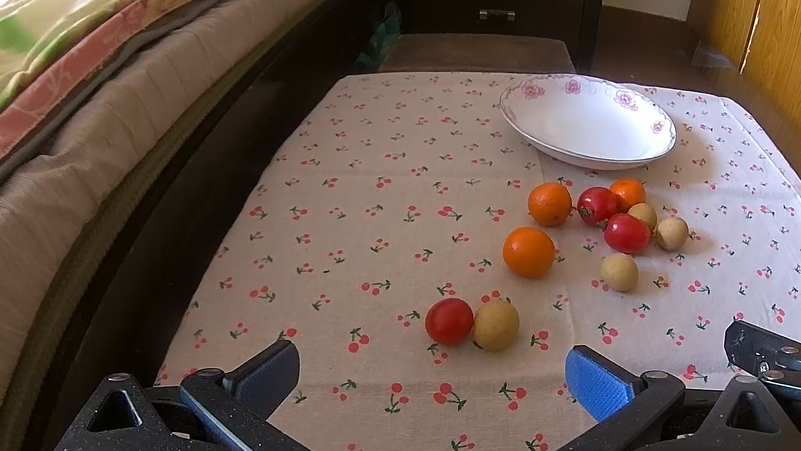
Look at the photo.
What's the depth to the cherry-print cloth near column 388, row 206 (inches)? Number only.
13.5
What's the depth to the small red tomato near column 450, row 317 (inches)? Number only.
9.6
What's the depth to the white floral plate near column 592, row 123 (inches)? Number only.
16.7
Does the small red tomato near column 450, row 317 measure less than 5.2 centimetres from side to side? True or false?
True.
